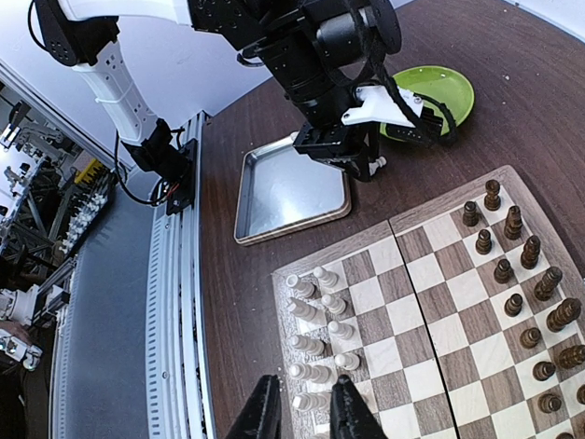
Query: What's the camera depth reading for point (127, 216) in mm? Roughly is fine. Leave out the unit.
Result: 687
Query: What's the camera depth reading for point (165, 196) in mm? Roughly is fine. Leave out the unit.
Result: 606
Query: What's the camera depth reading for point (104, 321) in mm? Roughly is fine. Leave out the unit.
Result: 535
Query: What's the camera depth reading for point (504, 216) in mm? Roughly is fine. Leave out the unit.
Result: 247
Query: What's the camera depth reading for point (311, 235) in mm? Roughly is fine. Leave out the unit.
Result: 386
Query: What's the camera depth reading for point (447, 172) in mm? Roughly is fine. Leave out the unit.
Result: 328
Query: What depth does the camera see point (139, 317) at in mm? Roughly is fine. Leave out the unit.
Result: 480
Query: If you measured straight from point (127, 216) to point (139, 317) with a ruler, what would you get in mm? Roughly is fine. Leave out the unit.
Result: 300
